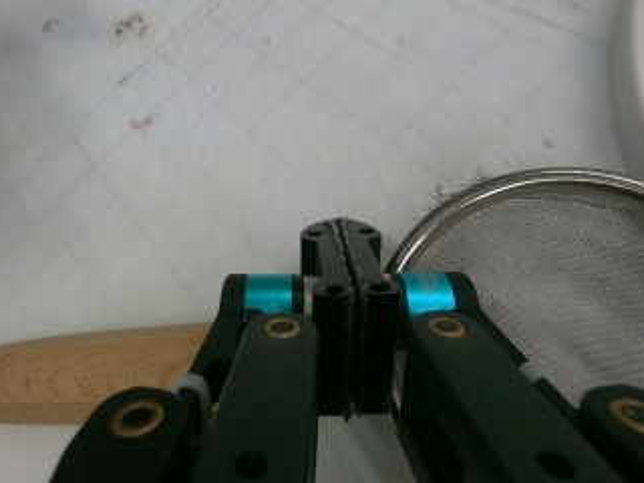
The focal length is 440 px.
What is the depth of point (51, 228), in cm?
15.5
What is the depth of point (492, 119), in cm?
11.5
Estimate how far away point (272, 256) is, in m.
0.121
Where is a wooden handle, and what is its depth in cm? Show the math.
Position in the image: (55, 379)
Endpoints: (56, 336), (66, 422)
Size in pixels = √((66 - 56)² + (422 - 336)²) = 87 px
Actual size ≈ 2.1 cm
Depth = focal length · actual size / size in pixels = 440 · 2.1 / 87 = 10.6 cm
